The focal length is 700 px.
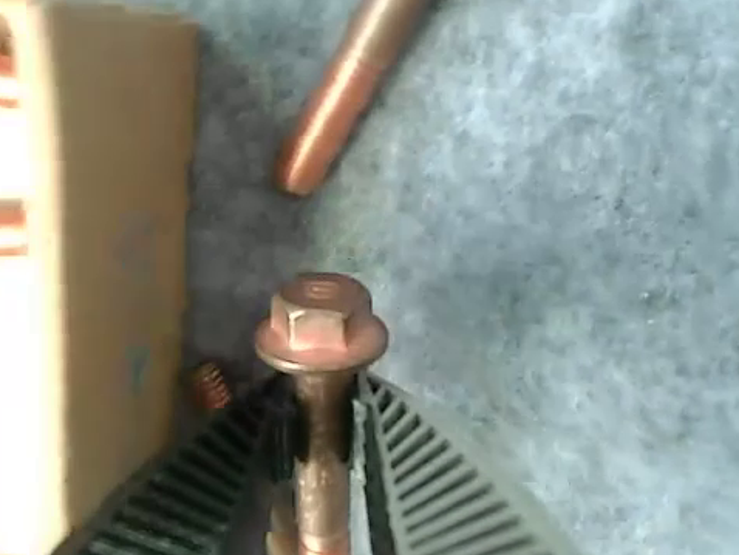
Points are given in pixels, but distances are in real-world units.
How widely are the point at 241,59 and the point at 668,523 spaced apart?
132 mm

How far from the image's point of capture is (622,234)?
0.443 feet

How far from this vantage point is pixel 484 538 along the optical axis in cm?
8.4

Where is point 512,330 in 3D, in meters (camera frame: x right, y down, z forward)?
(0.029, 0.011, 0.144)

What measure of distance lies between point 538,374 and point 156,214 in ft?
0.27

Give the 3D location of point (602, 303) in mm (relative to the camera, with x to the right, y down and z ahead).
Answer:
(46, 5, 140)

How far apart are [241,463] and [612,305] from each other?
0.261 feet

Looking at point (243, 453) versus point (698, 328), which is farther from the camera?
point (698, 328)

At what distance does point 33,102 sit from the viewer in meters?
0.08

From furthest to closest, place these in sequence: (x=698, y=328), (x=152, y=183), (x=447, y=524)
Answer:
(x=698, y=328), (x=152, y=183), (x=447, y=524)

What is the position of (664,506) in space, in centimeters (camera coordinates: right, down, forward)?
(6.4, 4.9, 15.3)

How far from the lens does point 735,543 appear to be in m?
0.15

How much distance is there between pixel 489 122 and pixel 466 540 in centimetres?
7.7

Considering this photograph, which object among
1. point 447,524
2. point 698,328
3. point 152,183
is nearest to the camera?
point 447,524

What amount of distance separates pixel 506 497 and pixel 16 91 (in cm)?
10.7

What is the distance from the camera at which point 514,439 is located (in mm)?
152

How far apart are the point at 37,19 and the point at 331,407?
73 millimetres

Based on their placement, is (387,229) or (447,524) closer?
(447,524)

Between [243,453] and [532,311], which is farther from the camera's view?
[532,311]

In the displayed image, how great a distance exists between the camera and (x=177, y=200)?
133 mm

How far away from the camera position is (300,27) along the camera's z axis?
12.8 centimetres

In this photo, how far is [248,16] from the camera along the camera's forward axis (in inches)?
5.06

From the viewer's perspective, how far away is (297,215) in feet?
0.46
